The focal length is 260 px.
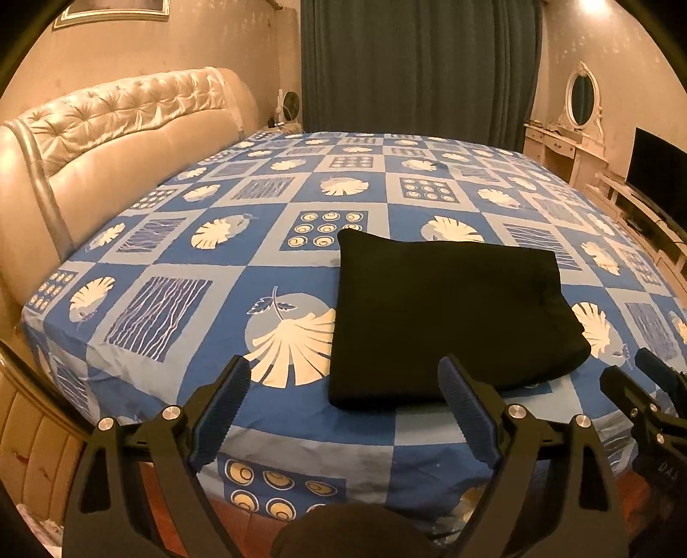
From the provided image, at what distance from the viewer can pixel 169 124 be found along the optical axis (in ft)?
2.685

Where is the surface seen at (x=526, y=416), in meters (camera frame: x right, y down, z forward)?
(0.059, 0.042, 0.062)

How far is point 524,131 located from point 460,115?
0.879 metres

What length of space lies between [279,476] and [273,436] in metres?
0.046

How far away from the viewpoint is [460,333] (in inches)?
9.01

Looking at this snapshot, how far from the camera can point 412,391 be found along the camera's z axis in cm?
19.4

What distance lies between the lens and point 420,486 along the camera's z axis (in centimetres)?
17.9

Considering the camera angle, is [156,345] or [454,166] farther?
[454,166]

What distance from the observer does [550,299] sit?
0.244 metres

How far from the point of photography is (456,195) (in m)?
0.612

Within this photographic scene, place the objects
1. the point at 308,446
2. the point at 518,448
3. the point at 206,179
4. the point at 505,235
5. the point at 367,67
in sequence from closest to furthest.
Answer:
the point at 518,448 < the point at 308,446 < the point at 505,235 < the point at 206,179 < the point at 367,67

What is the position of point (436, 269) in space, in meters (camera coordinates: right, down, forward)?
(0.106, -0.019, 0.286)

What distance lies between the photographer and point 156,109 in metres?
0.735

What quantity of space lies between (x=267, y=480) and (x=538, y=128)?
3354mm

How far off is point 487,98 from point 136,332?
3.461 meters

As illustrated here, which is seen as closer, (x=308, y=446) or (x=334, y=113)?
(x=308, y=446)

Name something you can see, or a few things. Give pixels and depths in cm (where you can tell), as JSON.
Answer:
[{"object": "bed", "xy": [301, 275], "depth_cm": 37.2}, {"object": "TV", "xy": [657, 172]}, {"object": "dark curtain", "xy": [412, 69], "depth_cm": 206.8}, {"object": "padded cream headboard", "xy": [107, 142]}, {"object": "black pants", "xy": [447, 313], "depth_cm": 24.5}]

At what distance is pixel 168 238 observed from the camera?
0.487 meters
